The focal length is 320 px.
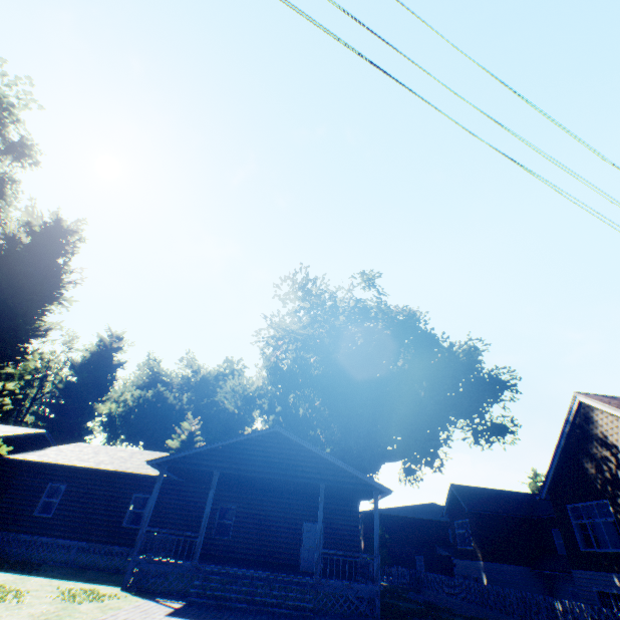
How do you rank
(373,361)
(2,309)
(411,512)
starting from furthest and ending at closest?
(411,512), (373,361), (2,309)

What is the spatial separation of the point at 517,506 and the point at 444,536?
73.8 feet

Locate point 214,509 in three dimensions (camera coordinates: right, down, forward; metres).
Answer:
(-5.49, 11.45, 18.35)

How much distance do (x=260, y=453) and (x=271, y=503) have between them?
5277 mm

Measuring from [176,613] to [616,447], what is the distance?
19.9 meters

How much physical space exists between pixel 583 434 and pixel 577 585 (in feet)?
25.1

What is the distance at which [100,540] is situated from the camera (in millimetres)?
17253

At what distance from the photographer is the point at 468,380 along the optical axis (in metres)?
34.1

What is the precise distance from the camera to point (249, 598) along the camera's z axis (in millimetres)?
11526

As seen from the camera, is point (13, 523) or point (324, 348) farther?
point (324, 348)

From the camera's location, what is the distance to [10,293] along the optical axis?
11428 millimetres

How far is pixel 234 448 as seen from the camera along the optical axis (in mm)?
15646

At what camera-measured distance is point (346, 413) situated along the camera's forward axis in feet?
101

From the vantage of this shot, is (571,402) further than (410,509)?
No

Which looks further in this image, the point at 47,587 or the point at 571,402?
the point at 571,402

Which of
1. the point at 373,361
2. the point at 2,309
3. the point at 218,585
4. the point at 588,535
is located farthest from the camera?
the point at 373,361

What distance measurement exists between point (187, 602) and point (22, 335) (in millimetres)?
11671

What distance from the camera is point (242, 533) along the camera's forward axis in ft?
58.2

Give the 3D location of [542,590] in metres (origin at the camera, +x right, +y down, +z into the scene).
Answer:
(17.54, 21.21, 24.12)

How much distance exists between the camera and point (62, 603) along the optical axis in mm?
9520

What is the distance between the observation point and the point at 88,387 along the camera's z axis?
41.8 m

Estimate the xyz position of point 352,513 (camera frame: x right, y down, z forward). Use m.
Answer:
(2.48, 11.82, 18.56)

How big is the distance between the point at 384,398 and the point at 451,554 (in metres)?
24.5
